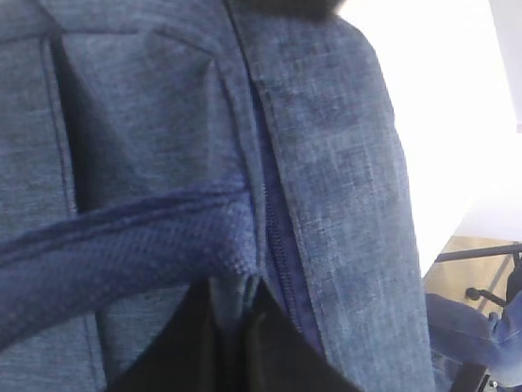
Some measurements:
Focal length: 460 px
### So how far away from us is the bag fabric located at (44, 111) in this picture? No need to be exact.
123 mm

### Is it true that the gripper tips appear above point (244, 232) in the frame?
No

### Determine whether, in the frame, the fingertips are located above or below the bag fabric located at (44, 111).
Below

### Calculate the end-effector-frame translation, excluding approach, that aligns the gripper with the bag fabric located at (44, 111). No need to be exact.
Left 49 mm / up 49 mm

